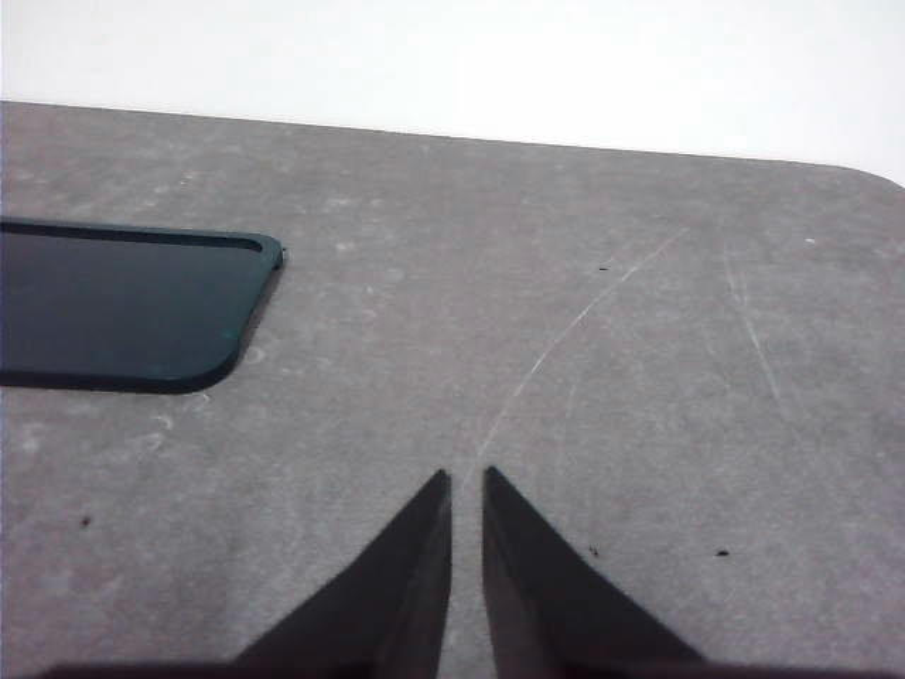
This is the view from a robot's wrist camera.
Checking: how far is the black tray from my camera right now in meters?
0.352m
